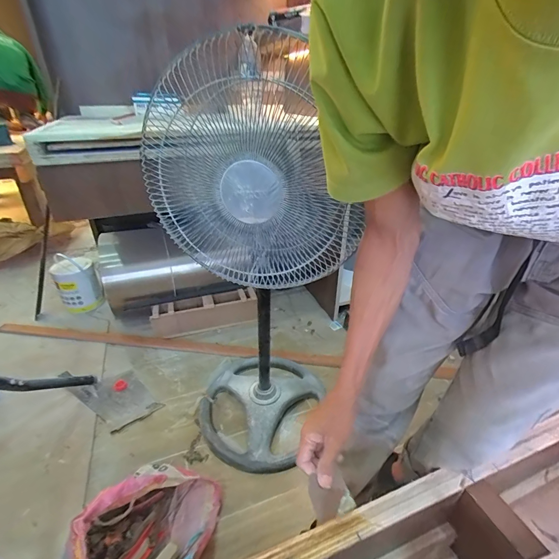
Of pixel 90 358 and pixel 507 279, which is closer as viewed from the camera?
pixel 507 279

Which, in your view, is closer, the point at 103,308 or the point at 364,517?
the point at 364,517

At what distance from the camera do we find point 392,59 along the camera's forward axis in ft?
0.638

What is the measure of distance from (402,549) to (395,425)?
17.7 cm

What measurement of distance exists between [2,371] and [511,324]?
1.463 m

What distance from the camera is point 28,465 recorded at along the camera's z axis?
847mm

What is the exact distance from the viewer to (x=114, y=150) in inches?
31.19

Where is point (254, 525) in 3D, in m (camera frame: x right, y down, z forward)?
(-0.059, 0.586, 0.752)

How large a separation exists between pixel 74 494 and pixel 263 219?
0.861 metres

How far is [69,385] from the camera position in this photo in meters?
0.995

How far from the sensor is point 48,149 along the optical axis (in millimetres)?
728

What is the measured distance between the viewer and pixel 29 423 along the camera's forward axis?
36.98 inches

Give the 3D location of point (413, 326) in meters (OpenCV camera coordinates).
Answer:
(0.208, 0.074, 0.491)

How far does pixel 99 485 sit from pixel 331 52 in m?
1.031

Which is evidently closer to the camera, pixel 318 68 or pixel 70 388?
pixel 318 68

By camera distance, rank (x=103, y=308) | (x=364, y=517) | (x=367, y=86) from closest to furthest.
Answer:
(x=367, y=86) → (x=364, y=517) → (x=103, y=308)

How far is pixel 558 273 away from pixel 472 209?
0.841 ft

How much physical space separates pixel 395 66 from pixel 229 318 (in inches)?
48.54

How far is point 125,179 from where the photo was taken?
86.8cm

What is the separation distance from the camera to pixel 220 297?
135.5cm

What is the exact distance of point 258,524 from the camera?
0.754 meters

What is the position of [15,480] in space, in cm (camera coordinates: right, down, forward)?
(-67.8, 51.6, 81.3)

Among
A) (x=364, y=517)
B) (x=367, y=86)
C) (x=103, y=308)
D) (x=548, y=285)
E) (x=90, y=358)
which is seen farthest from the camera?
(x=103, y=308)
